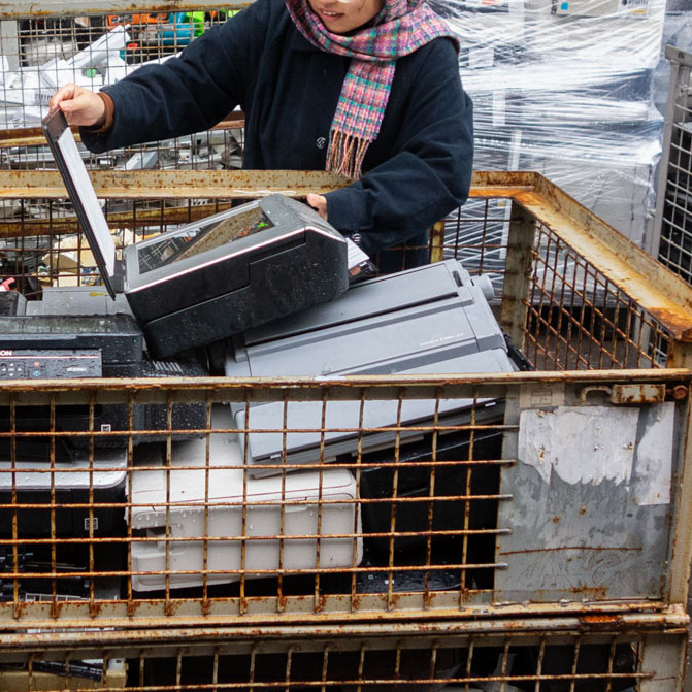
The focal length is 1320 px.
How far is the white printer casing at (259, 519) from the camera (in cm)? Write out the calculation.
Opposite edges: (128, 496), (358, 496)
Physical size: about 31.8 cm
Size in pixels = 358 - 128 = 230 px
Depth = focal length * physical size / size in pixels = 1320 * 31.8 / 230 = 182.5 cm
